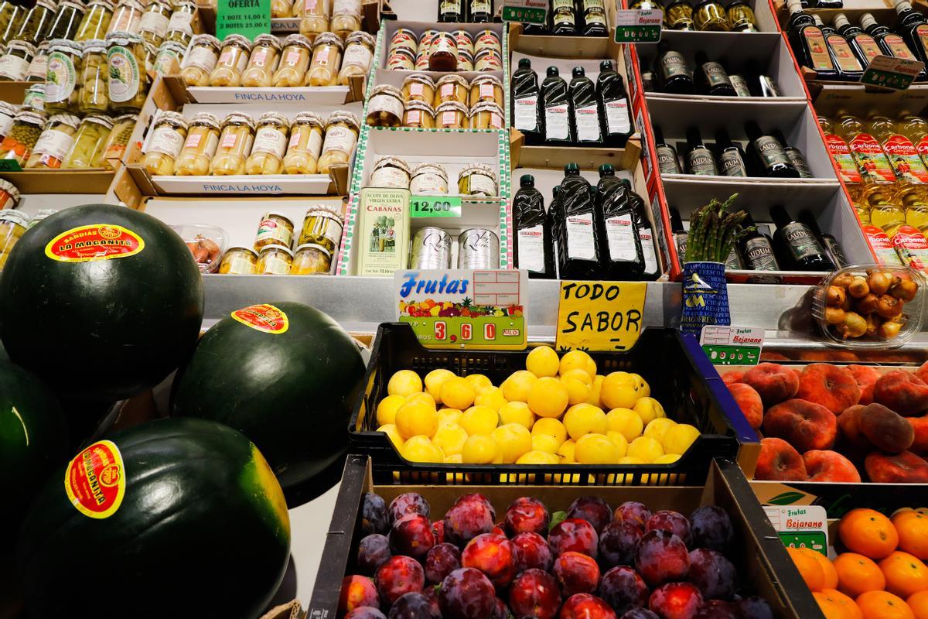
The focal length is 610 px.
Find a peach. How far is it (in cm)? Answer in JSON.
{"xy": [802, 424], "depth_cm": 66.3}
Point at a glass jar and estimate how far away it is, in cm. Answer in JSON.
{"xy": [126, 73], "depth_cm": 120.5}
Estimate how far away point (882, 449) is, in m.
0.649
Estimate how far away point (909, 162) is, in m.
1.221
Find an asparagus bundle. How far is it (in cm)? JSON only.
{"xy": [714, 231], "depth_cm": 87.6}
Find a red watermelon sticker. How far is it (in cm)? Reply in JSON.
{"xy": [93, 244], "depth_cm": 52.9}
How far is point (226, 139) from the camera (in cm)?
115.0
